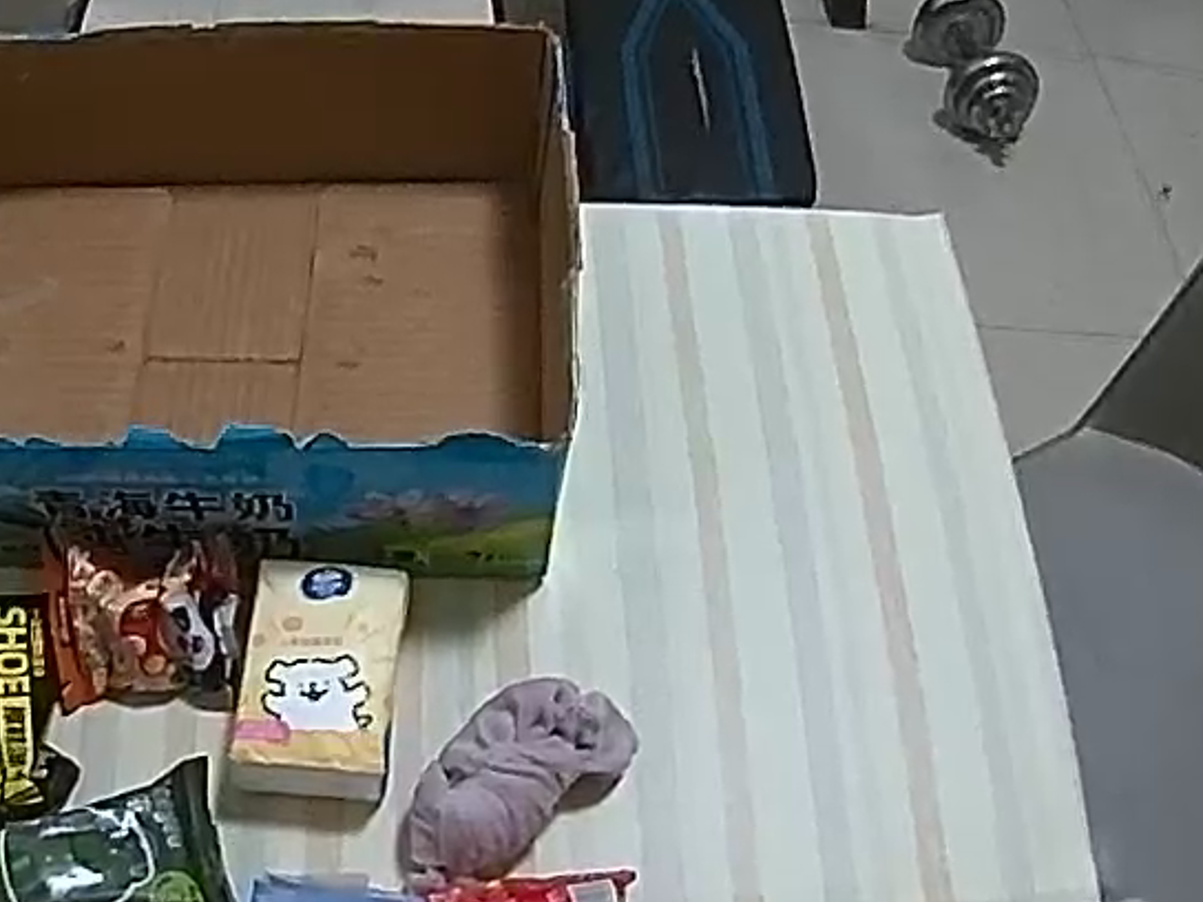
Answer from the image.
1. If you push the red snack bag near <147, 617> toward the centre of the photo, on which side of it are you, right or left?
Left.
2. Drag the red snack bag near <147, 617> horizontally toward the nearest side edge of the frame. Which of its sides is at the front, right or left?
Left.
3. The arm nudges the cream tissue pack near <319, 717> directly toward the green pack near <87, 872>. In which image direction does the cream tissue pack near <319, 717> move, left or right?
Left.
4. A graduated filter darkens the photo progressively toward its top edge. Which of the cream tissue pack near <319, 717> or the green pack near <87, 872> gets darkened more?
The cream tissue pack.
5. If someone pokes the right side of the green pack near <87, 872> from the camera's perspective, does it slide closer or farther with respect to the cream tissue pack near <319, 717>?
Farther.
